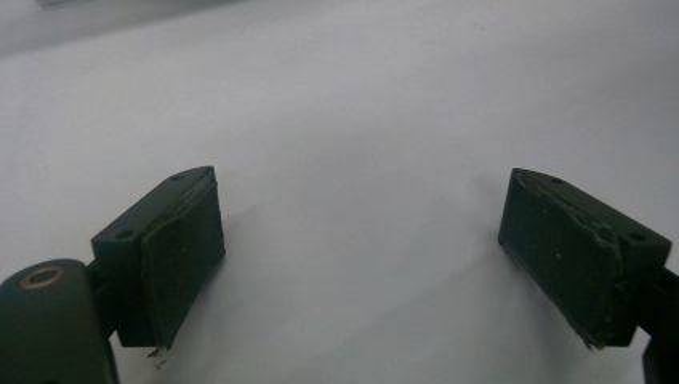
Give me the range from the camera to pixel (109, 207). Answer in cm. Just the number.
11.1
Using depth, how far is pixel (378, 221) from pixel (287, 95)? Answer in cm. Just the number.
6.6
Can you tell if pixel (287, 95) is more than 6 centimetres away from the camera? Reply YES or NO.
YES
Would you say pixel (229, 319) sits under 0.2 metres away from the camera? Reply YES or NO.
YES
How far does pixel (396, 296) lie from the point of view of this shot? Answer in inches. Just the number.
3.8
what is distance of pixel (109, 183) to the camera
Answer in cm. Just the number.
11.6
